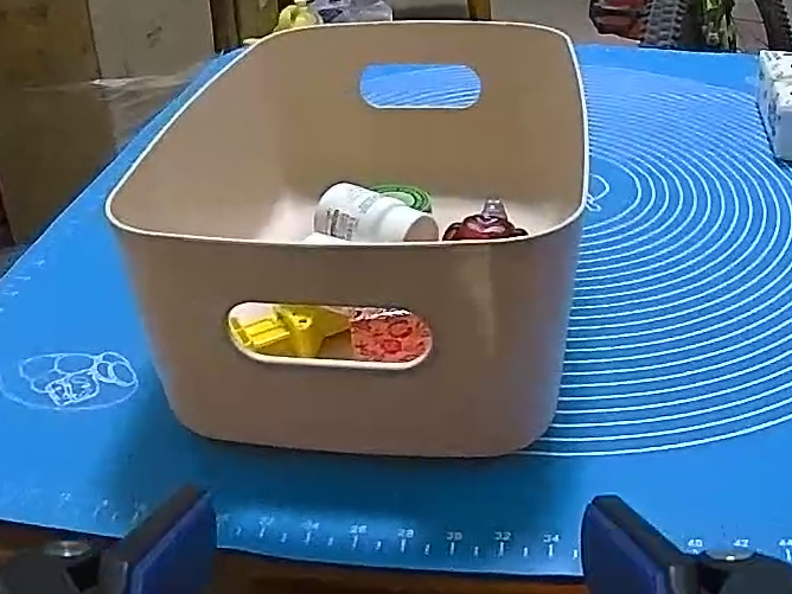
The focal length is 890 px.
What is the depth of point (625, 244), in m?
0.540
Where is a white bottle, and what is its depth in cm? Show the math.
Position in the image: (366, 214)
Edges: (315, 207), (438, 226)
Size in pixels = sqrt((438 - 315)^2 + (226 - 207)^2) = 124 px
Real size: about 6.8 cm
Depth = focal length * real size / size in pixels = 890 * 6.8 / 124 = 48.8 cm
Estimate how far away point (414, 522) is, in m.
0.358
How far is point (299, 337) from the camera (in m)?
0.441
